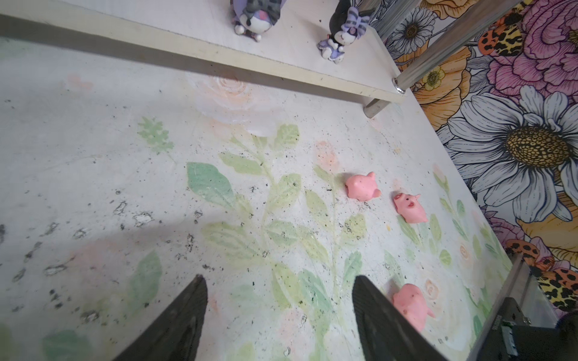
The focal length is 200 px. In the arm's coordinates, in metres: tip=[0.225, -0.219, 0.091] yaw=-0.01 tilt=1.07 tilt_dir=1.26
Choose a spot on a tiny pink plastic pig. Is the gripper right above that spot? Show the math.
Tiny pink plastic pig: pixel (360, 184)
Where the gripper would land: (228, 295)
Gap right in the picture ≈ 0.144 m
Gap up in the picture ≈ 0.112 m
Picture right, in the arm's axes = (cos(yaw), sin(yaw)) = (cos(-0.01), sin(-0.01)) = (1.000, -0.010)
Picture up, in the arm's axes = (-sin(yaw), cos(yaw)) = (0.010, 1.000)
Move = gap right × picture right + gap up × picture up = 0.144 × (1.000, -0.010) + 0.112 × (0.010, 1.000) = (0.145, 0.111) m
New position = tip + move = (0.225, -0.219) + (0.145, 0.111) = (0.370, -0.108) m
Length of the move = √(0.145² + 0.111²) = 0.183 m
Lined up (within 0.02 m)? 0.183 ≥ 0.02, so no
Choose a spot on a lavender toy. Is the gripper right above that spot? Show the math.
Lavender toy: pixel (350, 20)
Where the gripper would land: (228, 295)
Gap right in the picture ≈ 0.065 m
Gap up in the picture ≈ 0.231 m
Picture right, in the arm's axes = (cos(yaw), sin(yaw)) = (cos(-0.01), sin(-0.01)) = (1.000, -0.010)
Picture up, in the arm's axes = (-sin(yaw), cos(yaw)) = (0.010, 1.000)
Move = gap right × picture right + gap up × picture up = 0.065 × (1.000, -0.010) + 0.231 × (0.010, 1.000) = (0.067, 0.230) m
New position = tip + move = (0.225, -0.219) + (0.067, 0.230) = (0.292, 0.011) m
Length of the move = √(0.067² + 0.230²) = 0.240 m
Lined up (within 0.02 m)? 0.240 ≥ 0.02, so no
